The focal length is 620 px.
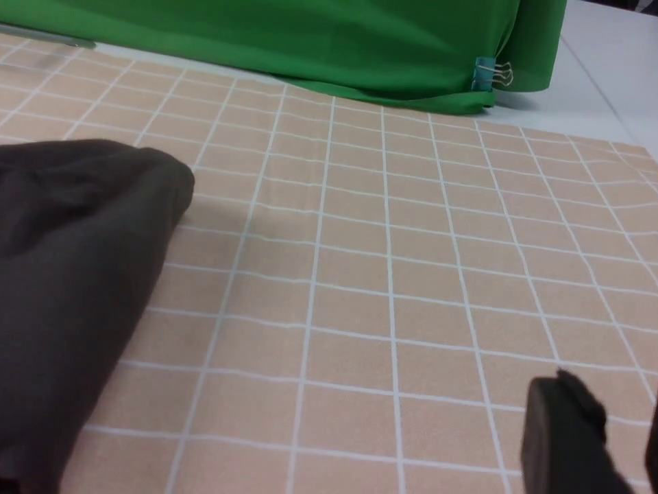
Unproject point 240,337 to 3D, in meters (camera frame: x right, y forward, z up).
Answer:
(-0.046, 0.329, -0.047)

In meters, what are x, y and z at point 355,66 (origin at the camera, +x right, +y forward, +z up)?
(0.026, 0.619, 0.178)

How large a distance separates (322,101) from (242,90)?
0.075 meters

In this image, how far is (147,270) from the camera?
0.312m

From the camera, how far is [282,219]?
16.63 inches

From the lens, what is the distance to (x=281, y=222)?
0.421m

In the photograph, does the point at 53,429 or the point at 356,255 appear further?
the point at 356,255

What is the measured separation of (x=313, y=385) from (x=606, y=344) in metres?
0.176

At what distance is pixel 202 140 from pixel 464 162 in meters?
0.217

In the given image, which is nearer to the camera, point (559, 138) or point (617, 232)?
point (617, 232)

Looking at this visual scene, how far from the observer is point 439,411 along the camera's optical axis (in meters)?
0.299

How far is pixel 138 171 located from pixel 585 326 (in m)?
0.273

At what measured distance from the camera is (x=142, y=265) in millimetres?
309

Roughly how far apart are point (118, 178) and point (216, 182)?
0.368 ft

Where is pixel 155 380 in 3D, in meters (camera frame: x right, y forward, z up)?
(-0.081, 0.300, -0.063)

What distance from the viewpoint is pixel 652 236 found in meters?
0.462

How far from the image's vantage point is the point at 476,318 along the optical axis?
0.359 m

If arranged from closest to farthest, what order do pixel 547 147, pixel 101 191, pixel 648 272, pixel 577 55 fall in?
pixel 101 191, pixel 648 272, pixel 547 147, pixel 577 55

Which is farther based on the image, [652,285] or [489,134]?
[489,134]

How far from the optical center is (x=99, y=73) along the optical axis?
0.584 metres

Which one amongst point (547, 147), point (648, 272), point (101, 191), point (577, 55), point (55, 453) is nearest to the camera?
point (55, 453)

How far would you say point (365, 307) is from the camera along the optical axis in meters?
0.359

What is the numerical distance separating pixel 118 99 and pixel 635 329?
0.438 metres
